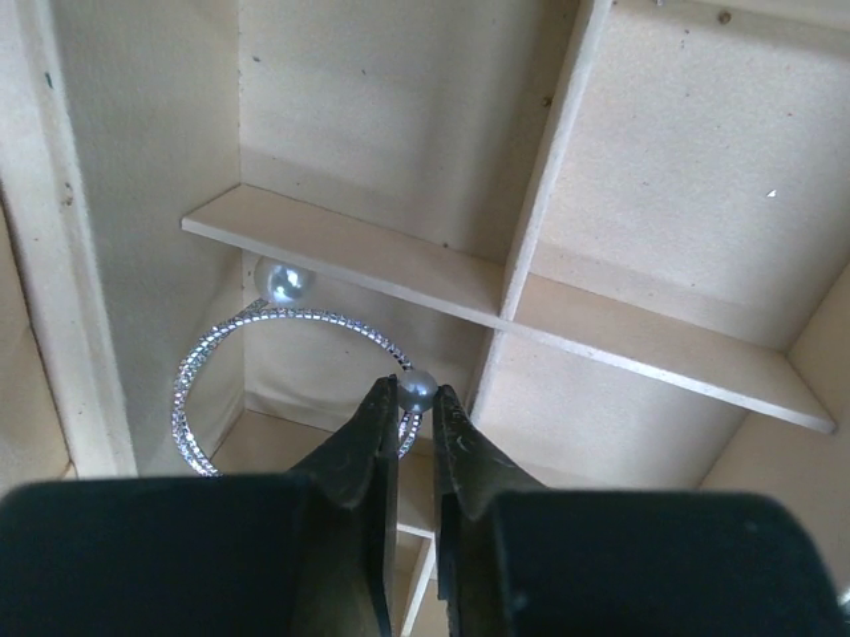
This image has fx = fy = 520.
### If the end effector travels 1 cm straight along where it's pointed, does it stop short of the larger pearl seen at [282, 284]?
yes

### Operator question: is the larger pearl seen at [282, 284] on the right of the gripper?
no

